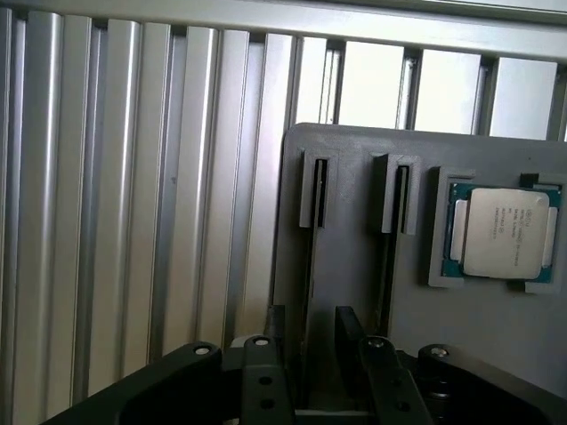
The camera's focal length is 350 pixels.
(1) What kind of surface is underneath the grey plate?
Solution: The plate rests on a ridged, silvery metal surface with parallel grooves.
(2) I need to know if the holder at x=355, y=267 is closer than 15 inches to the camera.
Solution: yes
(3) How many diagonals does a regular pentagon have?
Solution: A regular pentagon has five diagonals.
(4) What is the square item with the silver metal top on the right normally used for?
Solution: It is normally used to carry out a computer's calculations and instructions.
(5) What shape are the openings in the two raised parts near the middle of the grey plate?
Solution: Long, narrow slots
